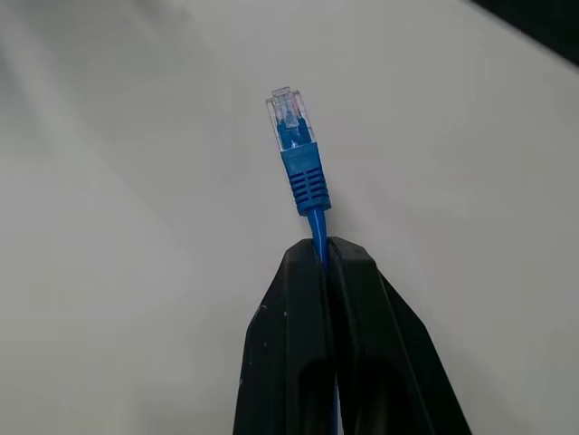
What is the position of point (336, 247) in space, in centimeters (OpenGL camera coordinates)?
(1.3, -0.8, -9.2)

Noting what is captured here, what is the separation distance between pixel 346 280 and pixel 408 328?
0.01 metres

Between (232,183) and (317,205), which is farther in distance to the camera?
(232,183)

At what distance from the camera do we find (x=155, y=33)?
177mm

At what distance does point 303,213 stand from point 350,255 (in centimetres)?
3.2

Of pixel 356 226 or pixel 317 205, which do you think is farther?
pixel 356 226

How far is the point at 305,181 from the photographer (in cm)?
10.8

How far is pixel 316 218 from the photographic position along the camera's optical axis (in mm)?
105

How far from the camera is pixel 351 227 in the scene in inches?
5.16

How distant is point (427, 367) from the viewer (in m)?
0.06

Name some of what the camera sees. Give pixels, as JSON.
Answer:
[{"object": "blue ethernet cable", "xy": [306, 182]}]

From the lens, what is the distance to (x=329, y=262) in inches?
3.55

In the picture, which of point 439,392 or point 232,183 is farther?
point 232,183

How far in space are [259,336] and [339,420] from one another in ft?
0.08

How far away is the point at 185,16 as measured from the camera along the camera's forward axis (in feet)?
0.60

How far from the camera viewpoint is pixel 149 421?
0.10 metres

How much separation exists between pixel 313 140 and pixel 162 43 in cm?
11.2

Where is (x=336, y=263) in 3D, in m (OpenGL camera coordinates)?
(0.011, -0.010, -0.078)
